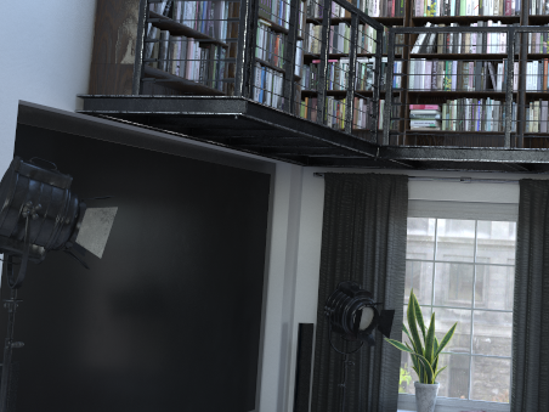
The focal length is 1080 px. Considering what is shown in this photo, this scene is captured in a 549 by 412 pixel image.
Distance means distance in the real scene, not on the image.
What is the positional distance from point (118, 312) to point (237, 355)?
1697 mm

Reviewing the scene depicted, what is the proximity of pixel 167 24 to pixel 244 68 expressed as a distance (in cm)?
91

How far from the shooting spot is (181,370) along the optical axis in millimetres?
7193

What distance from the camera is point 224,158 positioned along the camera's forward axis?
7.58 meters

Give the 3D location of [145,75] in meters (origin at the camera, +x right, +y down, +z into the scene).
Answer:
(-0.72, -0.73, 6.11)

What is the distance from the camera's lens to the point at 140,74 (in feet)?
18.4

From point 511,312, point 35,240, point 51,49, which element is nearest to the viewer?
point 35,240

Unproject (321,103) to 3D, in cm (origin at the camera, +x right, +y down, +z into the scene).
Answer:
(28, -61, 641)

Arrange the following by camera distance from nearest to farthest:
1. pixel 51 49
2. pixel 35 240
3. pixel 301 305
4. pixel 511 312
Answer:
1. pixel 35 240
2. pixel 51 49
3. pixel 511 312
4. pixel 301 305

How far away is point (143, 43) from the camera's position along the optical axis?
562 cm

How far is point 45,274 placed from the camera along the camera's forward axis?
19.0 ft

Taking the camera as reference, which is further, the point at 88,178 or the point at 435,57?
the point at 435,57

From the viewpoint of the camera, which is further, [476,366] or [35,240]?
[476,366]

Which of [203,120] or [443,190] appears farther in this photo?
[443,190]

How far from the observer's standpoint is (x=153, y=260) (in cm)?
678

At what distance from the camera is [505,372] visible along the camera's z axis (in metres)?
8.04

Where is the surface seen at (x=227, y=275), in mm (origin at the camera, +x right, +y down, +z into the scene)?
(-320, 482, 7740)

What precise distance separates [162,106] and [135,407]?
81.1 inches

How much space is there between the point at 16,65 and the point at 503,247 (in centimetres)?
421

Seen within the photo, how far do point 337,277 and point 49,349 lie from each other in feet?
9.74

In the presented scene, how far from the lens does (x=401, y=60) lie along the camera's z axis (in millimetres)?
7388

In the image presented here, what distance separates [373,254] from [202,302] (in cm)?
151

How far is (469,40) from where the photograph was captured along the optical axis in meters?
7.88
